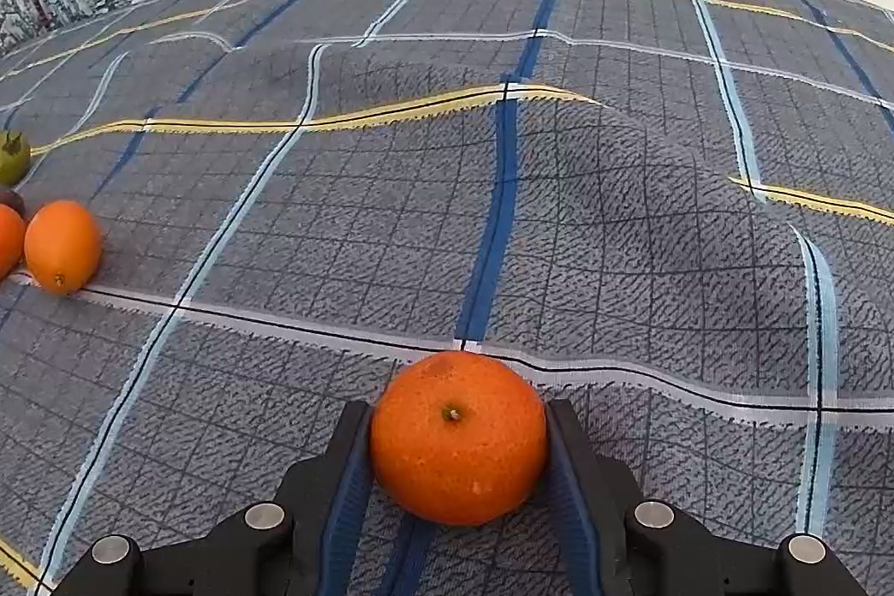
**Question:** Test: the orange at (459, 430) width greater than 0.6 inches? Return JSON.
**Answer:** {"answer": true}

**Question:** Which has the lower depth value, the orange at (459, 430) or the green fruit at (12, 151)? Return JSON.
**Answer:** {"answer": "orange"}

